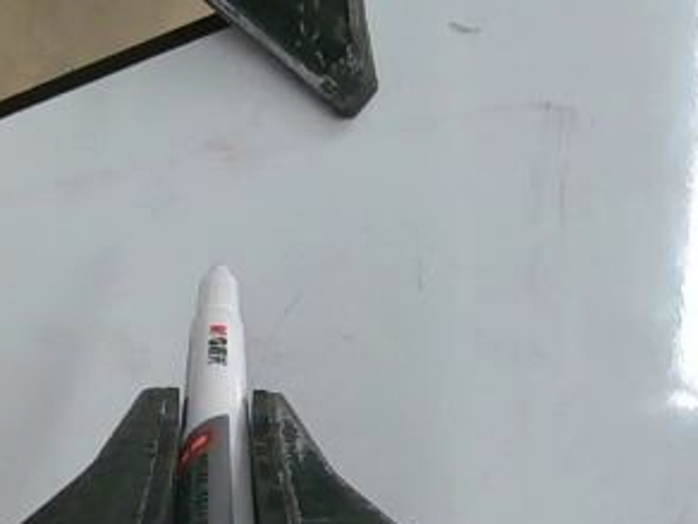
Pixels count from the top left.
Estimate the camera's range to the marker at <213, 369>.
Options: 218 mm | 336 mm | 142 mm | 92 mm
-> 142 mm
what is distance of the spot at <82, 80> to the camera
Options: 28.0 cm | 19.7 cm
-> 28.0 cm
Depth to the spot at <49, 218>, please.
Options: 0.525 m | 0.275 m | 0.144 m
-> 0.275 m
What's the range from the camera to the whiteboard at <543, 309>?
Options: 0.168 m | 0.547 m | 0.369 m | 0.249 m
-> 0.249 m
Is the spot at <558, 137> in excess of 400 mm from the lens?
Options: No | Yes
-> No
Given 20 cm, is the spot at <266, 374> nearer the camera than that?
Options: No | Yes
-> No
